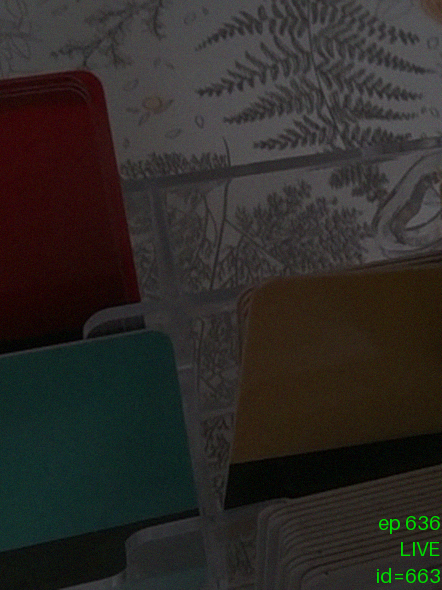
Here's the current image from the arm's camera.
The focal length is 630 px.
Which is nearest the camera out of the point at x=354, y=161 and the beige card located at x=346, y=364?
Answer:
the beige card located at x=346, y=364
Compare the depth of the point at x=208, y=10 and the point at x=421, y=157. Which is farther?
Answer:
the point at x=208, y=10
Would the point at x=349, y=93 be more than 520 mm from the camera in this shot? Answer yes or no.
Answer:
no
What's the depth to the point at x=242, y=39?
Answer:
276 mm
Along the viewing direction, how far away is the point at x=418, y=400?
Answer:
99 mm
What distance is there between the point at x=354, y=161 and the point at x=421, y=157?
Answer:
26 mm
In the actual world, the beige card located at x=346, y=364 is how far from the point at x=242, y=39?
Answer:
224 mm
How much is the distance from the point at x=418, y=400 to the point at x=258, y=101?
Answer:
182 mm
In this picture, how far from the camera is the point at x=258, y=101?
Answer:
253 mm
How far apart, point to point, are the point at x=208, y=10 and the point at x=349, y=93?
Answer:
81 mm
